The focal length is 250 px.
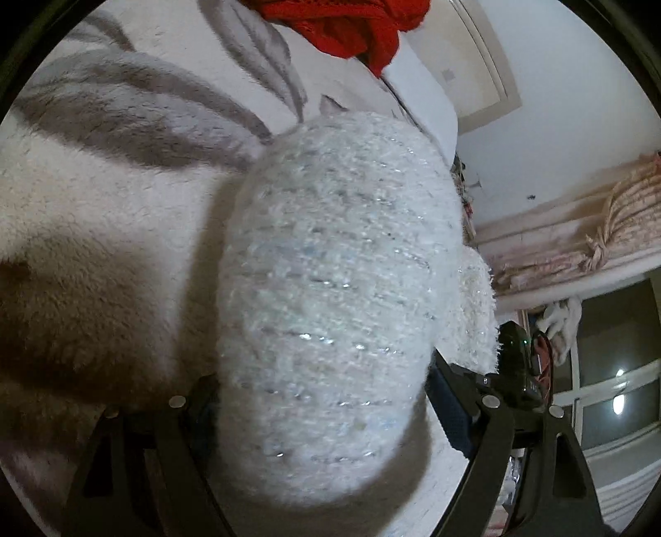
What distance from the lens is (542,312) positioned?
1.14m

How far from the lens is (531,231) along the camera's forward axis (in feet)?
3.79

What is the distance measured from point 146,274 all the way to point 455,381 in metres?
0.13

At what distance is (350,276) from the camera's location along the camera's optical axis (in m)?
0.08

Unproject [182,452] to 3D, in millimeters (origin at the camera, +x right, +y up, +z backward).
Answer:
(-40, -46, -47)

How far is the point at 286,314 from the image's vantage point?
0.238ft

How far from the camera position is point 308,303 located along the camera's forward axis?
74mm

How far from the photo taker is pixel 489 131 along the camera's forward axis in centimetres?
98.6

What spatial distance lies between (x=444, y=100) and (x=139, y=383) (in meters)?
1.18

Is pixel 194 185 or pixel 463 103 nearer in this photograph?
pixel 194 185

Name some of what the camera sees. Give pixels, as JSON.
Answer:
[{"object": "red garment", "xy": [351, 29]}, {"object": "window", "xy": [621, 368]}]

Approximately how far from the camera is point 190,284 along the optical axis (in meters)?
0.10

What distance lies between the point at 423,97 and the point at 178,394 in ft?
3.10

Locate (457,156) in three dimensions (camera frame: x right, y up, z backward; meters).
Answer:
(0.697, 0.692, -1.167)

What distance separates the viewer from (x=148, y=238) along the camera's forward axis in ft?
0.28

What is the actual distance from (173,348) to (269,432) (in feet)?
0.18

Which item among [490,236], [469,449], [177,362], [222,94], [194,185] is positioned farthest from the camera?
[490,236]

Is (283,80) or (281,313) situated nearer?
(281,313)
